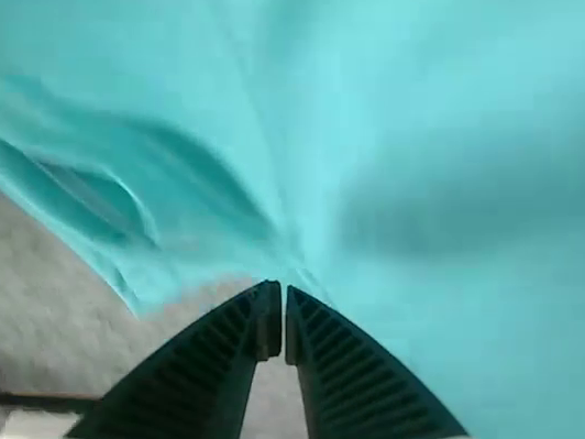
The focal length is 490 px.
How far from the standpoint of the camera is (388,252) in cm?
16.2

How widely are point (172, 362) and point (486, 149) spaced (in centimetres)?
10.1

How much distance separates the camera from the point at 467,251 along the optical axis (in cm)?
16.0

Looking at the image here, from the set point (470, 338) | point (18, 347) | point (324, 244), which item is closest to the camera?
point (324, 244)

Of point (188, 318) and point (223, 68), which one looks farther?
point (188, 318)

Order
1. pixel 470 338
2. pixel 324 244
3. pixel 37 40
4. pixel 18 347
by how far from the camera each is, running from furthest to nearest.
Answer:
1. pixel 18 347
2. pixel 470 338
3. pixel 324 244
4. pixel 37 40

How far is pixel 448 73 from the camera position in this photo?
129 mm

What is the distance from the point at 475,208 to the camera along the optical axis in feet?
0.49

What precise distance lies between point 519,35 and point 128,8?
0.328ft

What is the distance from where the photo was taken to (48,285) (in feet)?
0.66

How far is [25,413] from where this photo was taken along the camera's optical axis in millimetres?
256

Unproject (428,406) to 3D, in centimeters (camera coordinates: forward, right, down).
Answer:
(8.7, 2.4, 3.3)

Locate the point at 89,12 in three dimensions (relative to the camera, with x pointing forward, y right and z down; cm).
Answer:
(12.9, -5.2, -5.3)

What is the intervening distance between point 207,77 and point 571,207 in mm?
113

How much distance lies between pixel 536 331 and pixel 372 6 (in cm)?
12.7

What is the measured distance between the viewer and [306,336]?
11.2 cm

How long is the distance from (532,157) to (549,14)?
0.04 meters

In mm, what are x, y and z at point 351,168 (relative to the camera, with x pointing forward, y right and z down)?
(149, 18, -15)

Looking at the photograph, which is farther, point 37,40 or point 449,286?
point 449,286

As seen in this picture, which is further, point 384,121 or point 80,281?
point 80,281

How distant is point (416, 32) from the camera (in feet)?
0.41

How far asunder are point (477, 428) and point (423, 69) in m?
0.16

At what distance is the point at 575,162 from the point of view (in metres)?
0.14
